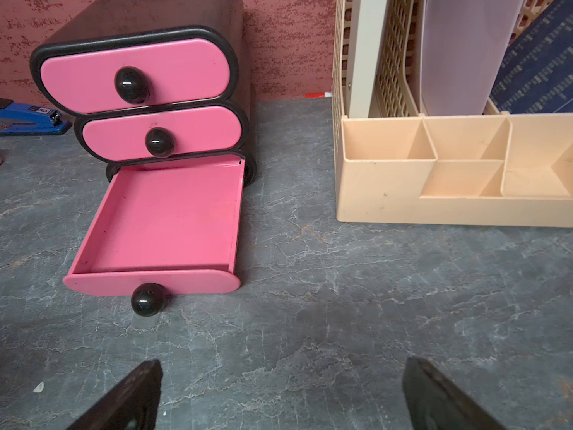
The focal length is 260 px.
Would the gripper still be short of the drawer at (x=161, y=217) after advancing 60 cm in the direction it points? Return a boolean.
False
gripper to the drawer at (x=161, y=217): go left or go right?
left
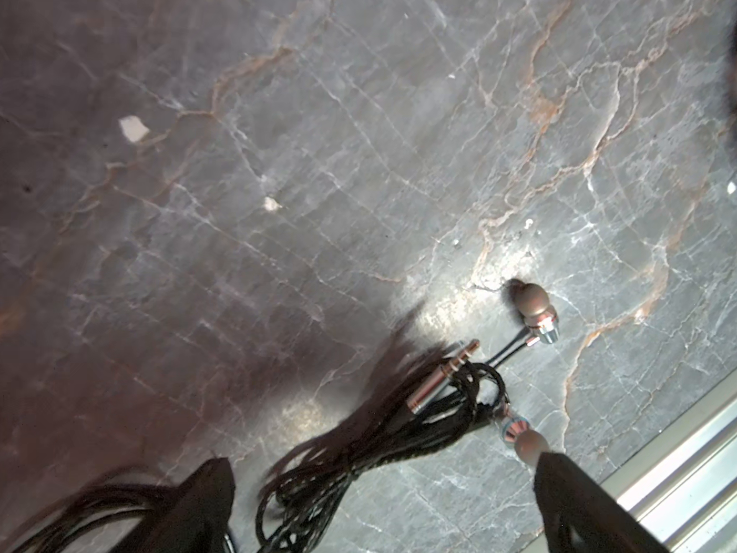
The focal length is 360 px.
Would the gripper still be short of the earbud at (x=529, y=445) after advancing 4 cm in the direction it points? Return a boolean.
False
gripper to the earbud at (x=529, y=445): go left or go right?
right
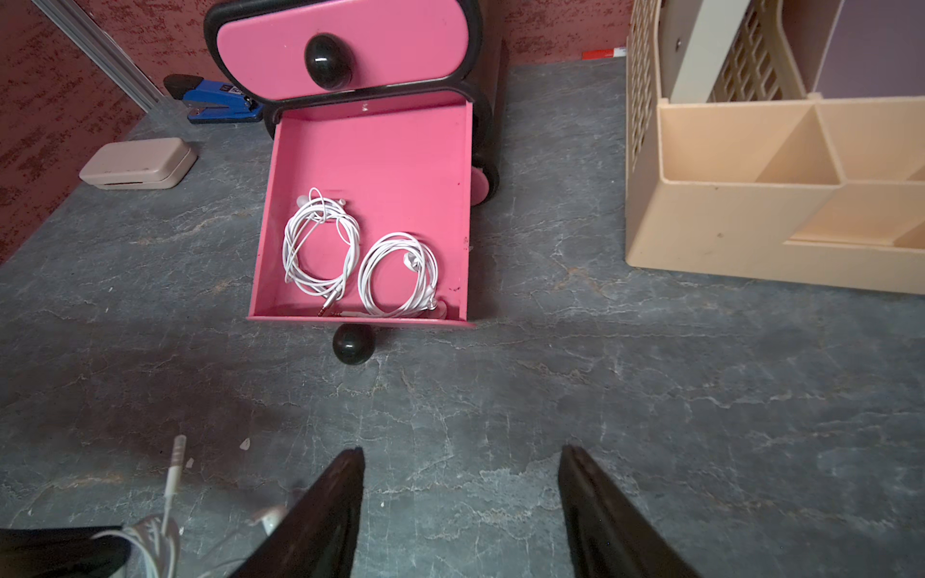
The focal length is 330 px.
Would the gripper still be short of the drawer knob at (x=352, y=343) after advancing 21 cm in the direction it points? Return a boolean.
False
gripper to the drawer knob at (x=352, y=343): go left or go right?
left
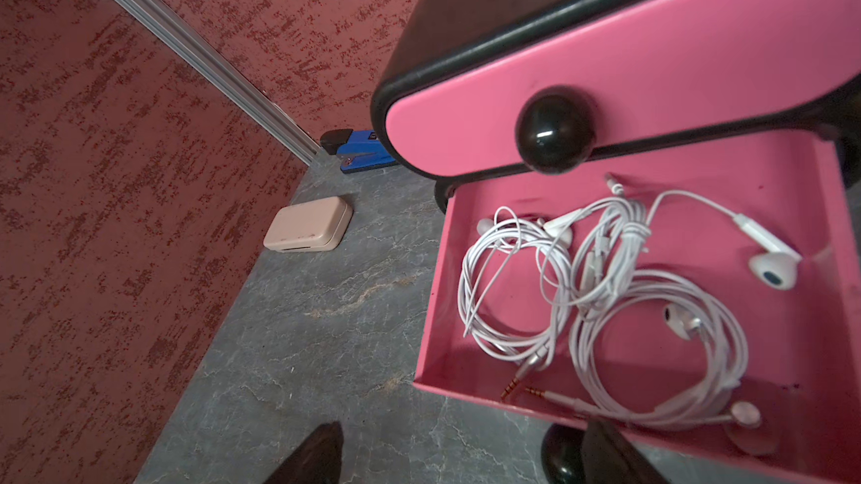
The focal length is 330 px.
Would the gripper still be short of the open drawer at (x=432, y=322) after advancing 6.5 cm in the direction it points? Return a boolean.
True
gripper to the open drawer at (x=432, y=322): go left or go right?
left
